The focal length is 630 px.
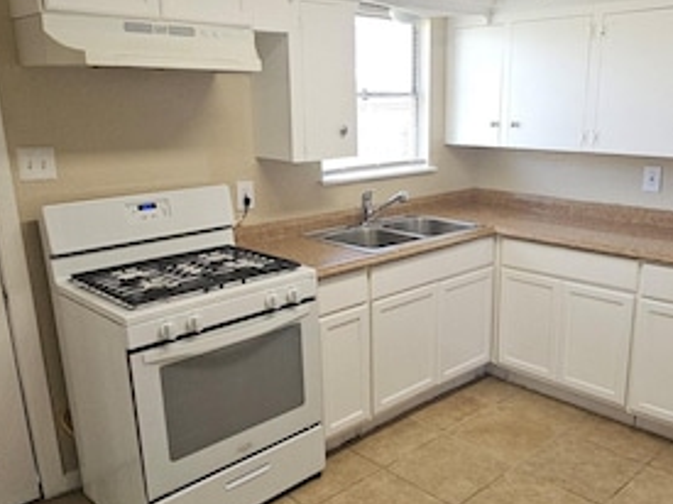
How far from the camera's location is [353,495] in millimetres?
2501

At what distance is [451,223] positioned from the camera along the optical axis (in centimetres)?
336

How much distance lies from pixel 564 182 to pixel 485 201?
0.55 meters

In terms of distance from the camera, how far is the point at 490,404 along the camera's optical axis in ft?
10.4

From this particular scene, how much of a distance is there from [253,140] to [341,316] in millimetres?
922

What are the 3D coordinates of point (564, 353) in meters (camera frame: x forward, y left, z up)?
(3.00, -1.13, -0.50)

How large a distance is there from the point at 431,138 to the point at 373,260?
129 cm

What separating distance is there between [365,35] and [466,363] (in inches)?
72.2

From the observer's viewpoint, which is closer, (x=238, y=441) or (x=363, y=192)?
(x=238, y=441)

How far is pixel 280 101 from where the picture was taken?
2.81 m

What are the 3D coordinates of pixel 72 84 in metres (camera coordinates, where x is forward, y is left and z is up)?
(2.46, 0.95, 0.61)

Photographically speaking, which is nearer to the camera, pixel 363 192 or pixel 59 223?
pixel 59 223

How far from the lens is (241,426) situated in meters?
2.31

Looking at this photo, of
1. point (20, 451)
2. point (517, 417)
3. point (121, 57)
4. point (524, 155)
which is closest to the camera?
point (121, 57)

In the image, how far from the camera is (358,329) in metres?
2.73

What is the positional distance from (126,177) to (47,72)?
1.49 ft

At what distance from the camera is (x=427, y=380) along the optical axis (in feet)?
10.0

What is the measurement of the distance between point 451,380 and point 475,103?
5.10ft

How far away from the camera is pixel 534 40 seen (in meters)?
3.22

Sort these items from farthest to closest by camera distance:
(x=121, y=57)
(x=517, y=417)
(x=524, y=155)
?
(x=524, y=155), (x=517, y=417), (x=121, y=57)

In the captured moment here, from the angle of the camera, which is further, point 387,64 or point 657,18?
point 387,64

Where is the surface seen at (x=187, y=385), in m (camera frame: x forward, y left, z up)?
(2.14, 0.48, -0.45)

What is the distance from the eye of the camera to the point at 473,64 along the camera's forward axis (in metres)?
3.54
